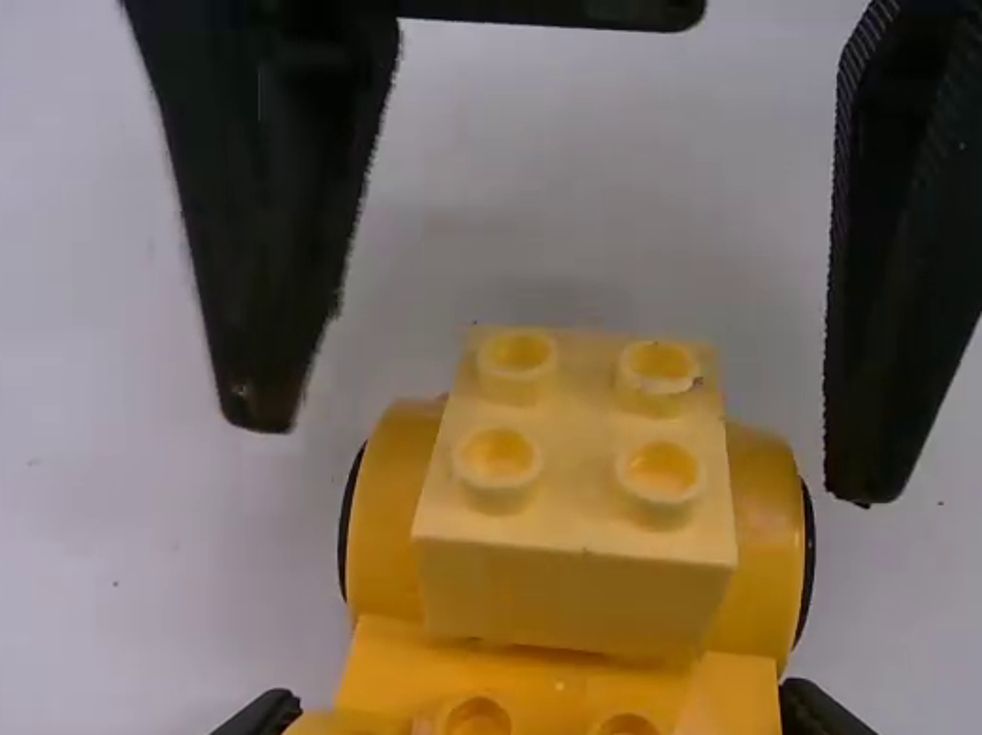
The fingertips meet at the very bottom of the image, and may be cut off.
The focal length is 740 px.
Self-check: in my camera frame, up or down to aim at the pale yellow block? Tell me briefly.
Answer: Up, in its own frame.
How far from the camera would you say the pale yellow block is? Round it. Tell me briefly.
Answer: Roughly 7cm.
